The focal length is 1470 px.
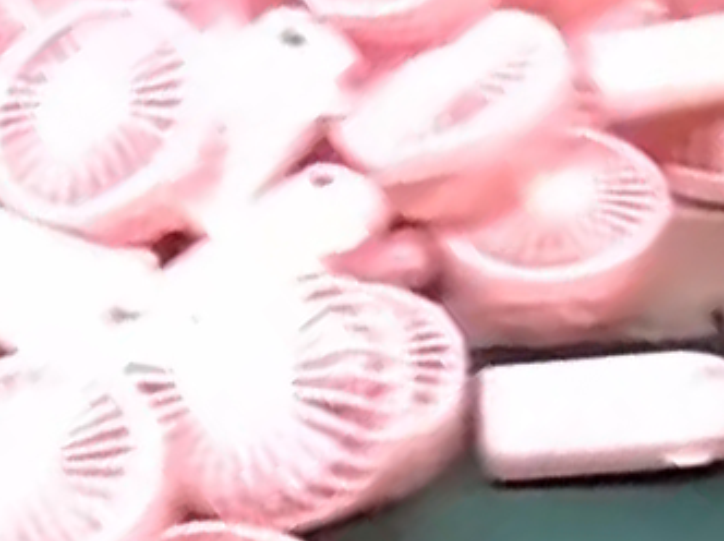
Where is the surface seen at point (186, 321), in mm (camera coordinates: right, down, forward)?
(-58, 17, 492)

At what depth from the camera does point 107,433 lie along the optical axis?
0.436 m

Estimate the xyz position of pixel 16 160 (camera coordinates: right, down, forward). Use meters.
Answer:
(-0.126, -0.040, 0.548)

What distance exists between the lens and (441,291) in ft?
1.915

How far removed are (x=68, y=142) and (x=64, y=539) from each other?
0.171 m

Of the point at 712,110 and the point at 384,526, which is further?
the point at 712,110

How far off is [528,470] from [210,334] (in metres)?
0.131

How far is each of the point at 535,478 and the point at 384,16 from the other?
185mm

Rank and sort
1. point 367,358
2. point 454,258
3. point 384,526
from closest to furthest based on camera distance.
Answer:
point 367,358 → point 384,526 → point 454,258

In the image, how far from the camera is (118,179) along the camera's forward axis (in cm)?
52.6

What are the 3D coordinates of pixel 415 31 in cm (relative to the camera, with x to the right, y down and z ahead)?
(2.1, -9.2, 57.2)

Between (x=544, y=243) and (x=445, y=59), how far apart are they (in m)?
0.079

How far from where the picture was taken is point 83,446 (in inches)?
17.01

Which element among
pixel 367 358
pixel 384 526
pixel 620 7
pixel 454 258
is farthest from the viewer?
pixel 620 7

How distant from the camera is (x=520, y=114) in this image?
0.548 meters

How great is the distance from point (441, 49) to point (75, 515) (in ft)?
0.781

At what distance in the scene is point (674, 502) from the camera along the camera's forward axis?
52.0cm

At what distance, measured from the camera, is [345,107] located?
564 millimetres

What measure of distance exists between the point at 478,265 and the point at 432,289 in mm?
27

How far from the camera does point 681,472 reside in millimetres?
524

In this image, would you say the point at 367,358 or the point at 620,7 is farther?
the point at 620,7

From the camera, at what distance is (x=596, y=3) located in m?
0.650
